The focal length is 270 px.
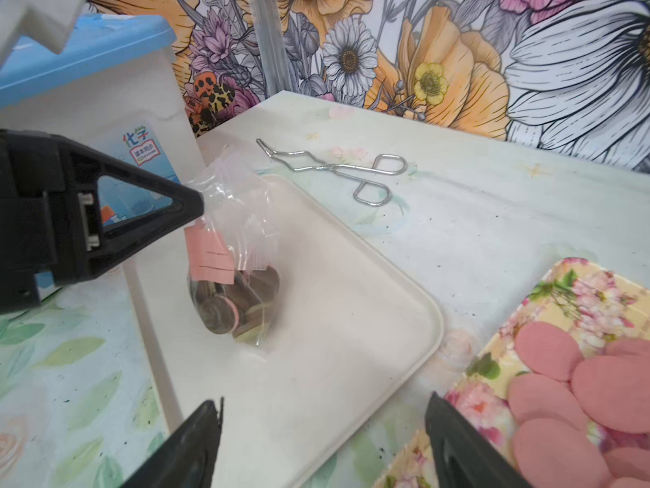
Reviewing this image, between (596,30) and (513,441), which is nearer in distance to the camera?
(513,441)

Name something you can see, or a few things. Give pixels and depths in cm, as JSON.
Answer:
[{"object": "cream tray", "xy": [364, 316], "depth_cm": 24.1}]

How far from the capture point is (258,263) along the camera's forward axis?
8.44 inches

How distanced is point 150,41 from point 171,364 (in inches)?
11.72

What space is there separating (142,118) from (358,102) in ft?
1.295

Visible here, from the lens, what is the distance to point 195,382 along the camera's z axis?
0.217 m

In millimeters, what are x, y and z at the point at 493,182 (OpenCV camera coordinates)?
(212, -71, 346)

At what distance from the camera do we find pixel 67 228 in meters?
0.137

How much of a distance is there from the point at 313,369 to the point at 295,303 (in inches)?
2.40

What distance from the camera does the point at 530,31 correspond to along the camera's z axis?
351 mm

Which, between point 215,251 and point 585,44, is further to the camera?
point 585,44

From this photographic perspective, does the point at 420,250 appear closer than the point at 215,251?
No

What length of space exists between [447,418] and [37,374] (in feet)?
1.114

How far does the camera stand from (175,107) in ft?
1.084

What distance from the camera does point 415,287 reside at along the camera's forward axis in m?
0.253

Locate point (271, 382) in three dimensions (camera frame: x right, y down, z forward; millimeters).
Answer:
(-42, 102, 211)

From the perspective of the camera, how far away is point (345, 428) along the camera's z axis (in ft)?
0.611

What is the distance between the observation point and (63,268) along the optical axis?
0.455 feet
